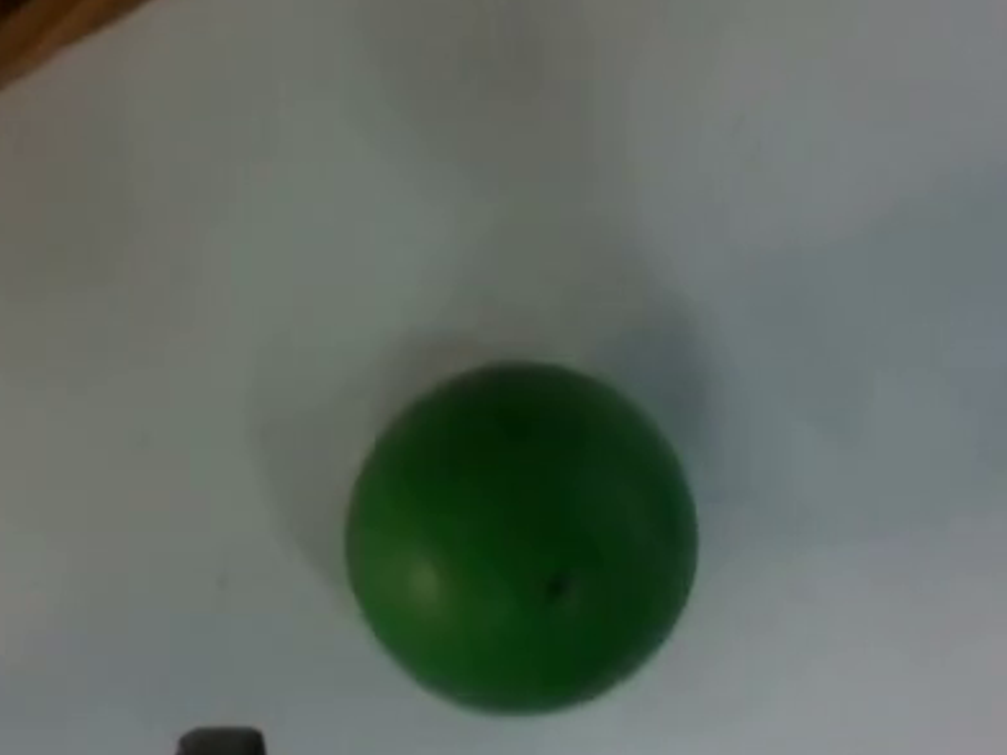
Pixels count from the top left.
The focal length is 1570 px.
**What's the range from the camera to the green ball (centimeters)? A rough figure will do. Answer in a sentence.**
From where the picture was taken, the green ball is about 18 cm away.

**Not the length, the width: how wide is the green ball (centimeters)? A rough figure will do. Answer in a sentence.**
The green ball is roughly 4 cm across.

